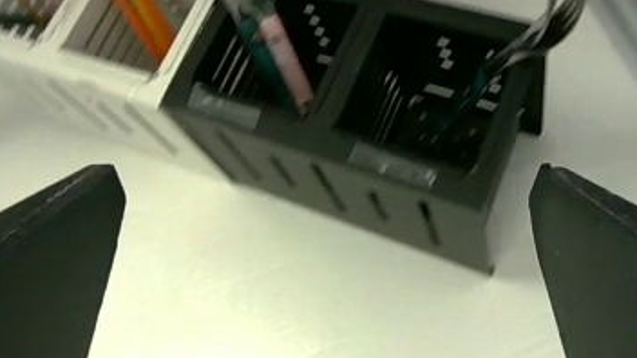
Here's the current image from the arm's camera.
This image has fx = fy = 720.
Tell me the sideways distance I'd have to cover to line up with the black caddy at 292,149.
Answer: Left: 0.016 metres
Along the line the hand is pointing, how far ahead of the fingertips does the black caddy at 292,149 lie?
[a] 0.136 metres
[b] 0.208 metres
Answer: [a] 0.136 metres
